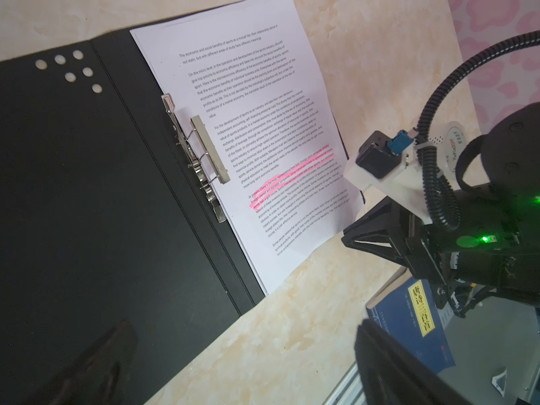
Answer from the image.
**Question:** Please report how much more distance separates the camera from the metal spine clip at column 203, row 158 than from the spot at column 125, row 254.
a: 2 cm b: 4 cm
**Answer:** b

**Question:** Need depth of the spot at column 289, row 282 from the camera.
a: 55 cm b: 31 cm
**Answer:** b

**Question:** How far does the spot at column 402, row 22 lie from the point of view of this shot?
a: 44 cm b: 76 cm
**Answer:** a

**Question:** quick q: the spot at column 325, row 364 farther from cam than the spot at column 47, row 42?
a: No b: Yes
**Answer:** b

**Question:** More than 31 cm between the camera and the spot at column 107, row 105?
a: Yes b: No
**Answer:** b

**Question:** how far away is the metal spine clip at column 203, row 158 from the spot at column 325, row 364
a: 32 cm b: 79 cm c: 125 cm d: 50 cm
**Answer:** a

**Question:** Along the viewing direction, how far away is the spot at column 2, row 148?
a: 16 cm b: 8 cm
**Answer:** a

